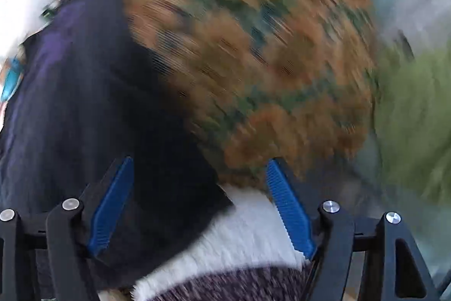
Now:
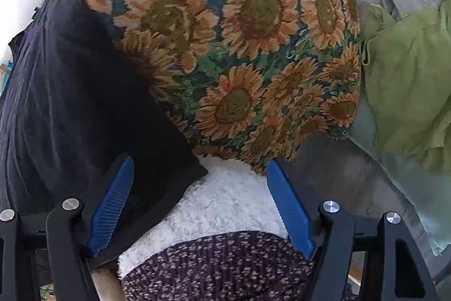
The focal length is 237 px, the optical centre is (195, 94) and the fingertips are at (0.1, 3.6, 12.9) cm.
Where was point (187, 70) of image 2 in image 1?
[222, 107]
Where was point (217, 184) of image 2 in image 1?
[240, 219]
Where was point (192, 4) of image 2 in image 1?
[235, 45]
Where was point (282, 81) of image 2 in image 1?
[302, 116]
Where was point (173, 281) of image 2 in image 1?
out of view
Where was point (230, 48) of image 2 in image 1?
[263, 87]
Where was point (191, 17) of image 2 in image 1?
[232, 58]
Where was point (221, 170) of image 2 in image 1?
[242, 203]
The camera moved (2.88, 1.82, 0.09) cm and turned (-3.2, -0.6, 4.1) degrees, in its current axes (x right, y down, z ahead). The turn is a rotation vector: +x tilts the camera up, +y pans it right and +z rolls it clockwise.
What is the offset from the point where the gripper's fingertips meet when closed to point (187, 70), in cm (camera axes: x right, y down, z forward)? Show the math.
Same point in image 1: (222, 107)
Lens distortion: small
Without the rotation = (222, 107) rotated by (3.2, 0.6, -4.1) degrees = (225, 92)
Parallax in x = 225 − 187 = 38 px
Pixels from centre = 225 − 195 = 30 px
Depth = (focal length × move right − pixels from centre × move ahead) / parallax = (237 × 2.88 − 30 × 0.09) / 38 = (682.56 − 2.7) / 38 = 679.86 / 38 = 17.9 cm
Right of the camera = (x − centre x) × depth / focal length = (187 − 195) × 17.9 / 237 = -0.6 cm
Down from the camera = (y − centre y) × depth / focal length = (70 − 94) × 17.9 / 237 = -1.8 cm
From the fingertips = (right, down, depth) − fingertips = (-0.6, -1.8, 17.9) − (0.1, 3.6, 12.9) = (-0.7, -5.4, 5.0) cm
Would closing now pinch that exact spot? no
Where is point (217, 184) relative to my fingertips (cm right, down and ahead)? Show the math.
Same point in image 1: (240, 219)
Lens distortion: too large to triangulate
Estimated depth ≈ 18.9 cm
Right of the camera ≈ 1.8 cm
Down from the camera ≈ 7.6 cm
From the fingertips = (right, down, depth) − fingertips = (1.8, 7.6, 18.9) − (0.1, 3.6, 12.9) = (1.7, 4.0, 6.0) cm
Would closing now pinch that exact spot? no
